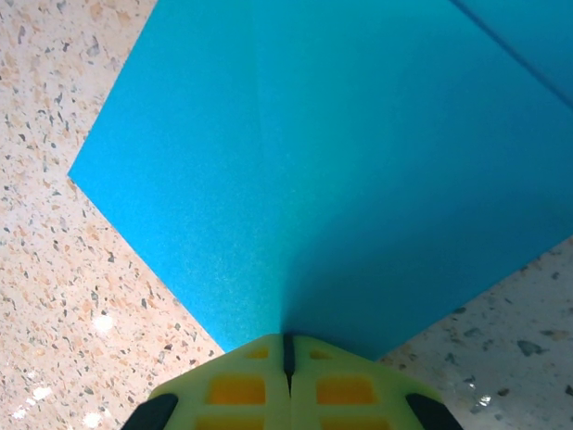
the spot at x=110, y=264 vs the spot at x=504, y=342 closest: The spot at x=504, y=342.
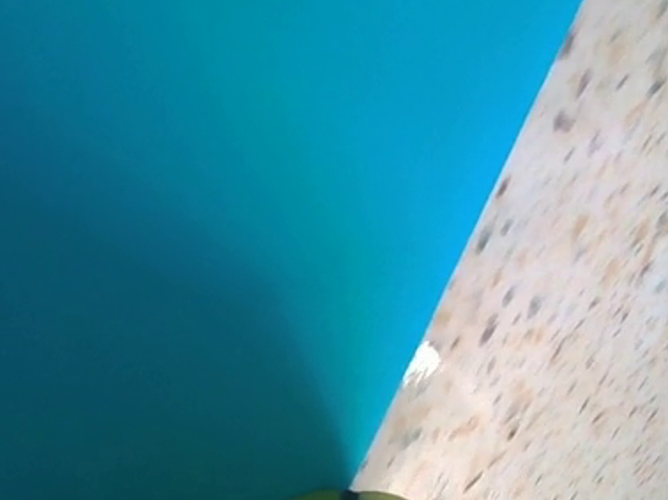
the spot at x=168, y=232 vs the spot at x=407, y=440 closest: The spot at x=168, y=232.
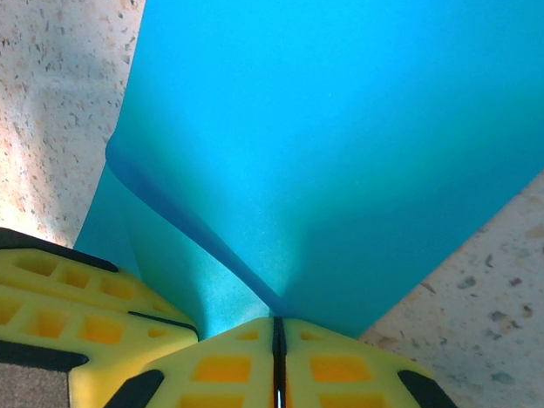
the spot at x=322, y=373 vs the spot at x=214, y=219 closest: The spot at x=322, y=373.
